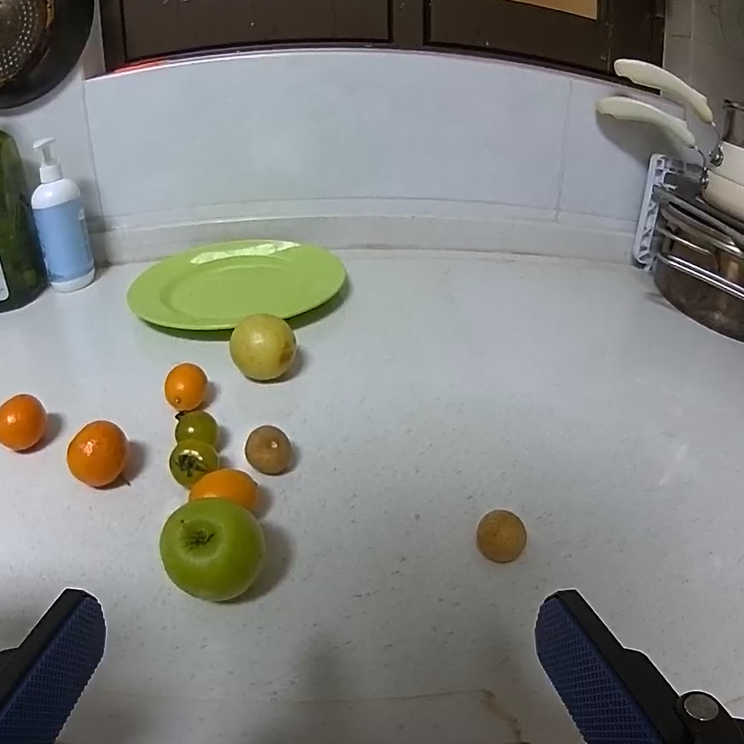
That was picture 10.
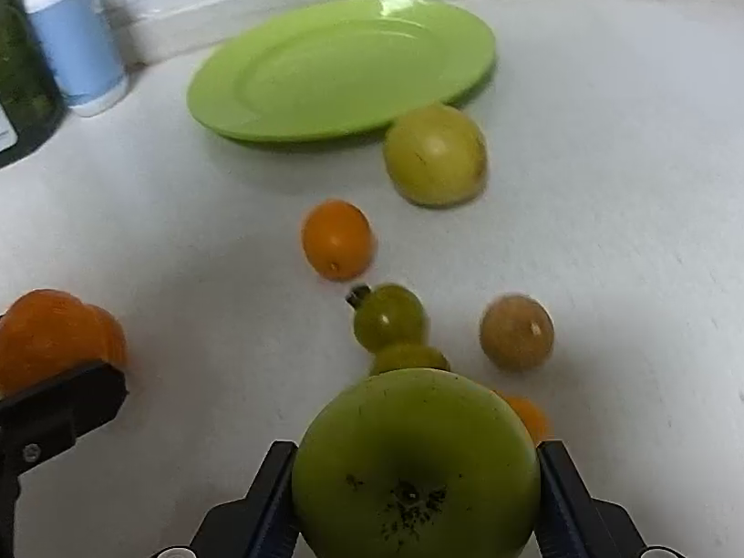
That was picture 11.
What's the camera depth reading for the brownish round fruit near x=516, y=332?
202mm
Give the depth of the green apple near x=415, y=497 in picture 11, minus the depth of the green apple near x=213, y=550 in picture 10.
-130mm
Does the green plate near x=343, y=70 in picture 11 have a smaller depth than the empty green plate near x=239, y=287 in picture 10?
Yes
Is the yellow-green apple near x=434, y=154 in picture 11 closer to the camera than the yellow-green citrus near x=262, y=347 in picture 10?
Yes
